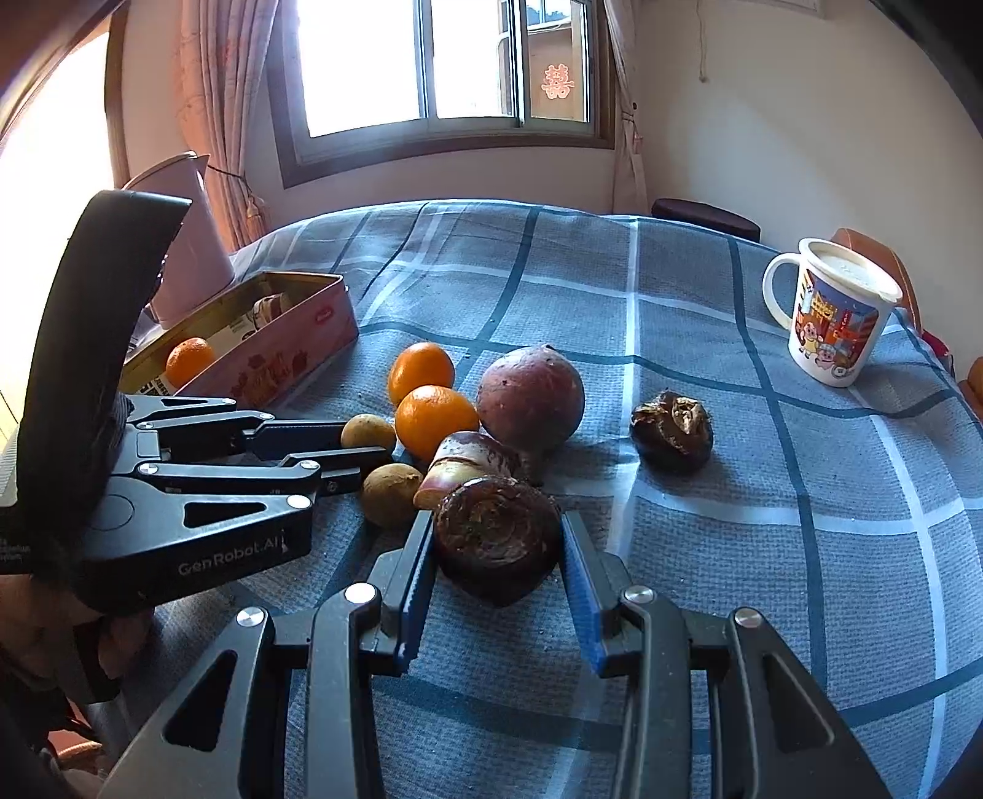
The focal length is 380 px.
In Hebrew reading order, which of the dark fruit at (496, 531) or the pink kettle at (196, 267) would be read last?
[A] the pink kettle [B] the dark fruit
A
Asked which side of the pink kettle at (196, 267) the dark fruit at (496, 531) is on, which answer would be a lie, right or left?
[A] right [B] left
B
Consider two claims. First: the pink kettle at (196, 267) is farther from the lens than the dark fruit at (496, 531). Second: the dark fruit at (496, 531) is farther from the lens than the pink kettle at (196, 267). Which one is wrong, the first claim or the second claim?
[A] the second claim [B] the first claim
A
Of the statements the dark fruit at (496, 531) is nearer or the pink kettle at (196, 267) is nearer, regarding closeness to the lens, which one is an error?
[A] the pink kettle is nearer [B] the dark fruit is nearer
A
